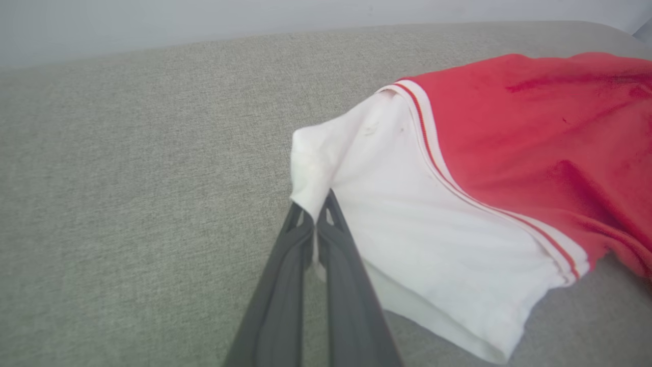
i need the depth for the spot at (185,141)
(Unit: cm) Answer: I'd estimate 17.0 cm.
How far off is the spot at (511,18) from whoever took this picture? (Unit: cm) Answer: The spot at (511,18) sits about 51.8 cm away.
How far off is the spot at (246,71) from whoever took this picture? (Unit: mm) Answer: The spot at (246,71) sits about 220 mm away.
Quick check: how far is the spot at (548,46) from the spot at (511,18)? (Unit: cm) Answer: They're about 31.4 cm apart.
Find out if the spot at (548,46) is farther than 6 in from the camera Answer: yes
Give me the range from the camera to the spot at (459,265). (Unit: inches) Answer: It's about 4.9 in away.
